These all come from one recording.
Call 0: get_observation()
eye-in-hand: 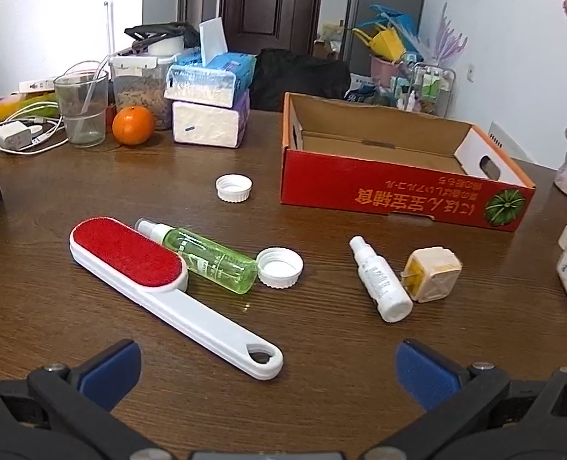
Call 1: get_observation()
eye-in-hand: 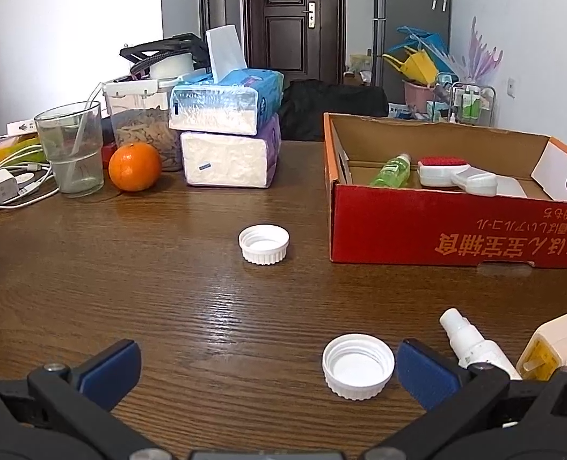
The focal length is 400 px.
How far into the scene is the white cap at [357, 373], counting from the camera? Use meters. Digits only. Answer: 0.215
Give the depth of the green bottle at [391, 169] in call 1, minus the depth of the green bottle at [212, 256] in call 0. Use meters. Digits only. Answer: 0.085
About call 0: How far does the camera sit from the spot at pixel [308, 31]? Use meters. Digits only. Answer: 4.343
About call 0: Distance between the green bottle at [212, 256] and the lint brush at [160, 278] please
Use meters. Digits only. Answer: 0.051
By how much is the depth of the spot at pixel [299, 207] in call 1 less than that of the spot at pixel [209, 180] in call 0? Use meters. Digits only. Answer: 0.081
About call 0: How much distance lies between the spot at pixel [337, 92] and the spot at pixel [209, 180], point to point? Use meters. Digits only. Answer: 1.382
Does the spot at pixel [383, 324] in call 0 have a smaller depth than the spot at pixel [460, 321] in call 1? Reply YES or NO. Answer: NO.
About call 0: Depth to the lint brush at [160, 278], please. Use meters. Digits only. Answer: 0.309
